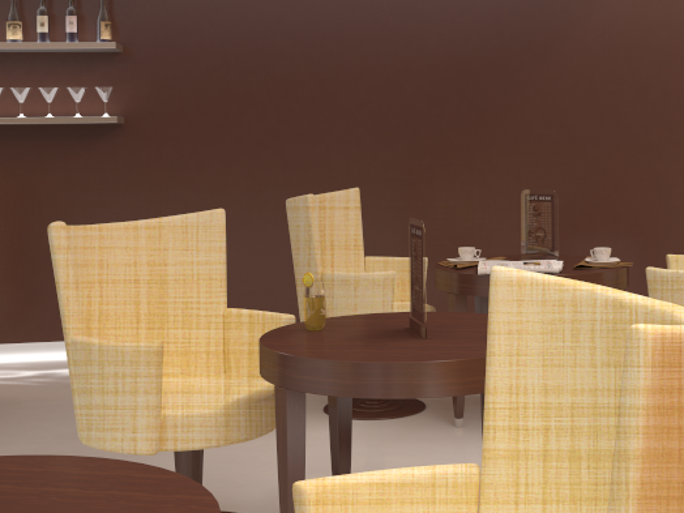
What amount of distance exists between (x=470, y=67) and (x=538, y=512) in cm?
493

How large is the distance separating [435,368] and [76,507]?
4.18 ft

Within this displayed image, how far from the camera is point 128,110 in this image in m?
6.93

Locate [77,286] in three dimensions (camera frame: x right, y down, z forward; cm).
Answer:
(-82, 9, 373)

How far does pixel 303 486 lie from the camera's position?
1.95 meters

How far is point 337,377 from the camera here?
3031 millimetres

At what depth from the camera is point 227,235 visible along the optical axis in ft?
22.9

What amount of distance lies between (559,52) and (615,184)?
820 millimetres

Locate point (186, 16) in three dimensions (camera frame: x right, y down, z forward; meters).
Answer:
(-0.92, -1.42, 6.87)

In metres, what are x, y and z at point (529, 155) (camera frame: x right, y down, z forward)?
(1.08, -0.58, 6.59)

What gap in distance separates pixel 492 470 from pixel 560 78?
4.80m

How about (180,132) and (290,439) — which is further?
(180,132)

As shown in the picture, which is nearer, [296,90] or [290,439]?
[290,439]

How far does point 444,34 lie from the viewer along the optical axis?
665cm

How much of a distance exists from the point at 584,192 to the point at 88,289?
3.50m

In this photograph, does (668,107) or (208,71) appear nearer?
(668,107)

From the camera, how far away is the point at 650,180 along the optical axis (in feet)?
20.9

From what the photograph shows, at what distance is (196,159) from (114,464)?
494cm

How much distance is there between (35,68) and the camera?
6.88 m

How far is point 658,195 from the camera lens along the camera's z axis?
251 inches

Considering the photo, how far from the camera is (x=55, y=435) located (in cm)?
520

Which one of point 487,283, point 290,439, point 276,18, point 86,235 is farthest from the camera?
point 276,18

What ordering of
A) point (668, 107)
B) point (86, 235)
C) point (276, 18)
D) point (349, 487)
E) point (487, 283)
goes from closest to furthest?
point (349, 487)
point (86, 235)
point (487, 283)
point (668, 107)
point (276, 18)
